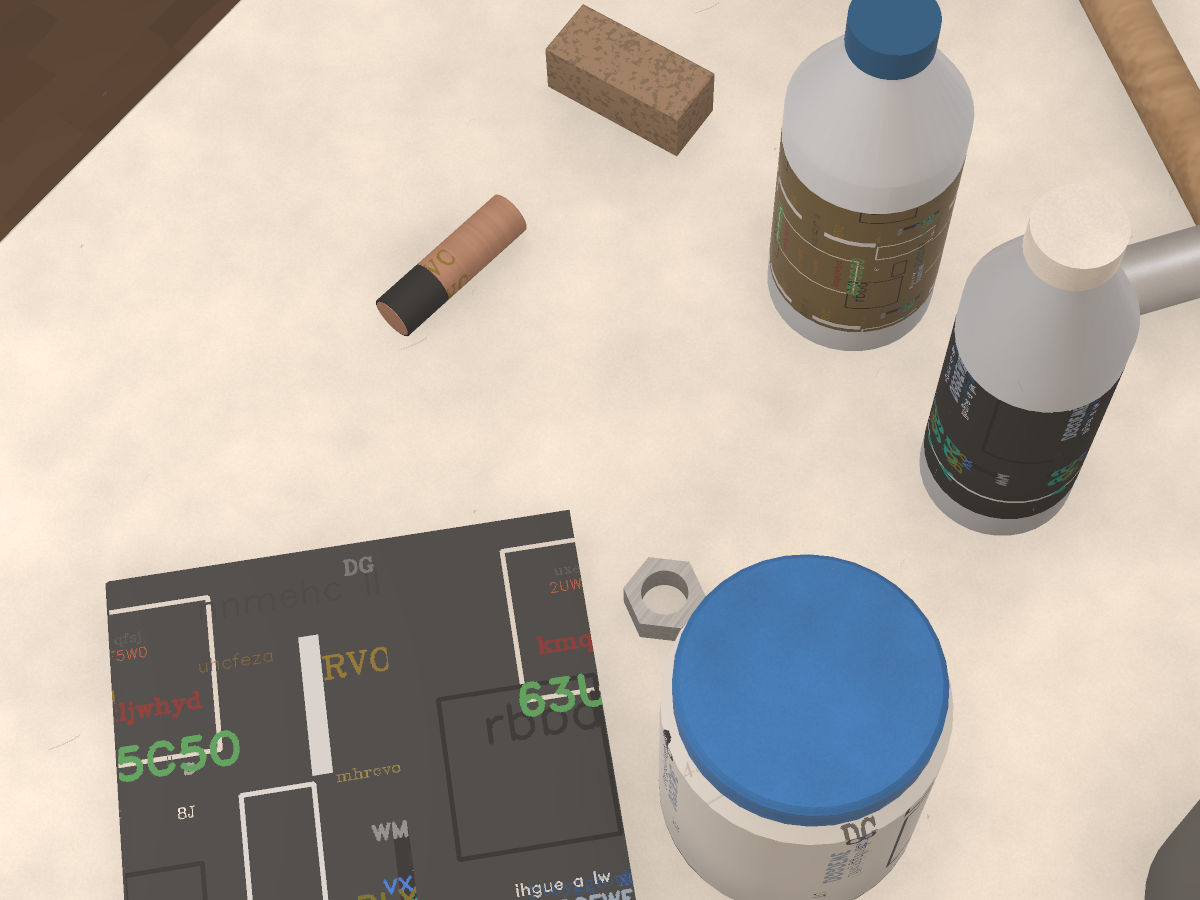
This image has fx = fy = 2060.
Input: How far back from the lens is the box at x=630, y=79, in cm?
Output: 81.5
Input: How much is the distance from the bottle at x=868, y=177 to the surface at x=679, y=742, in cm?
Output: 20.1
Input: What depth does the camera see the bottle at x=868, y=177 at, in cm?
Output: 68.7
